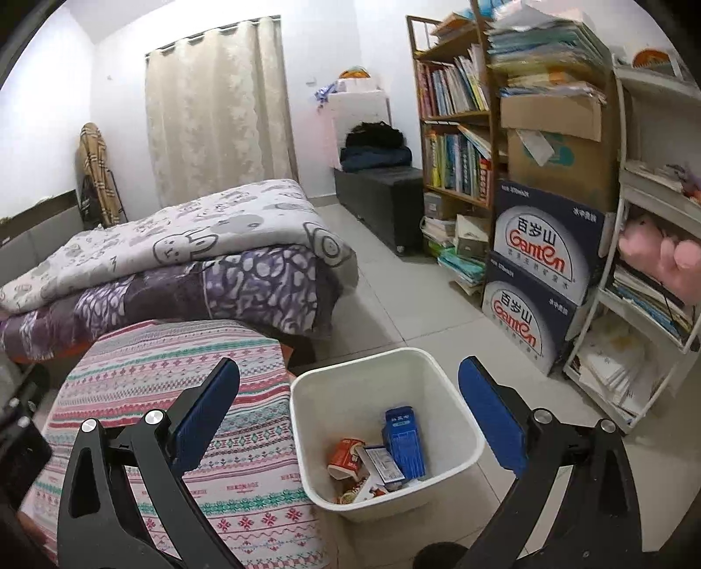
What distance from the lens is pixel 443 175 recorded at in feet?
3.373

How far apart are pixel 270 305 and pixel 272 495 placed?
41.6cm

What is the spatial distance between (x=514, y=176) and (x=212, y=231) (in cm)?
85.1

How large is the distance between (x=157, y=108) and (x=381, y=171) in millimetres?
2317

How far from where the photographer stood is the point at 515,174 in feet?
2.043

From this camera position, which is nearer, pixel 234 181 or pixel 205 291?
pixel 205 291

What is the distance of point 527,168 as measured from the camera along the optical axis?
56.1 cm

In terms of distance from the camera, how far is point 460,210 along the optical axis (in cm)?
109.0

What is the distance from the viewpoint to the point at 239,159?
2195mm

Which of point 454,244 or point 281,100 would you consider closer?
point 454,244

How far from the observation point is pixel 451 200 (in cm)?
105.3

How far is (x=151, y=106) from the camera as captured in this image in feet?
5.384

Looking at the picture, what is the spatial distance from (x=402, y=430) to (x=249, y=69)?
2.872 m

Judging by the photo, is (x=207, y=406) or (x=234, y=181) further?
(x=234, y=181)

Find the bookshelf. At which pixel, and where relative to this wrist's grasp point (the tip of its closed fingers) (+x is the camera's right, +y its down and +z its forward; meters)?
(456, 118), offset (0.386, -0.653, 0.672)

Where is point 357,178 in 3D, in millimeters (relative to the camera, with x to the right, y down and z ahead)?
(43, -678, 1607)

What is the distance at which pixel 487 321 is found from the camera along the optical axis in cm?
84.2

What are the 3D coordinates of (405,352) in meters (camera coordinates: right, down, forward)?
(0.088, 0.106, 0.419)
